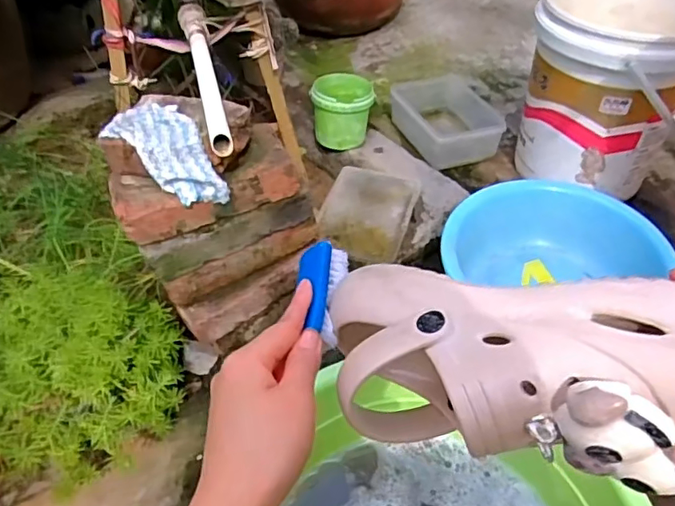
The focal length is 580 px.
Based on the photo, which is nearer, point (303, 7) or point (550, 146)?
point (550, 146)

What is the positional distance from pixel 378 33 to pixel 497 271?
1046 millimetres

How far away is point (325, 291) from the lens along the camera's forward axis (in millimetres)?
385

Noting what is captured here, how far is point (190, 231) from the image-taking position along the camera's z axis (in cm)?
75.9

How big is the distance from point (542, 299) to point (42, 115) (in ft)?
4.481

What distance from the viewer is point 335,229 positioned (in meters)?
1.088

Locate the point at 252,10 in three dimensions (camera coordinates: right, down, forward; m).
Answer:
(-0.137, -0.390, 0.931)

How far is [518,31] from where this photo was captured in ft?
6.056

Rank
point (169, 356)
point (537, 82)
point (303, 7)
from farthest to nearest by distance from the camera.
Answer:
point (303, 7)
point (537, 82)
point (169, 356)

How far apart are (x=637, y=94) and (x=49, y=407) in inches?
40.49

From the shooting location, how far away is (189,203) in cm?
71.6

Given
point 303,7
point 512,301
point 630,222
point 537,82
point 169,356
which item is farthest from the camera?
point 303,7

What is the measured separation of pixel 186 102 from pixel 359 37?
1163mm

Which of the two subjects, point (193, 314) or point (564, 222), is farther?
point (564, 222)

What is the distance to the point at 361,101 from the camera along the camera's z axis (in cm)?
117.9

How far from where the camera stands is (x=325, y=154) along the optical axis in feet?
4.289

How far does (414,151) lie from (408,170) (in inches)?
5.93

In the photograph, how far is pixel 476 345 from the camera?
30.3 cm

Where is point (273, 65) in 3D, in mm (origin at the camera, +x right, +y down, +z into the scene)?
(-111, -324, 998)

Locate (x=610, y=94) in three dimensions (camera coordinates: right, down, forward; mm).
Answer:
(481, -278, 1016)

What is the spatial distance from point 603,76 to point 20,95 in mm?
1223

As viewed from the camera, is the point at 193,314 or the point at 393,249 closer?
the point at 193,314

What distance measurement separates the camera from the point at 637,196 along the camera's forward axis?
4.218ft
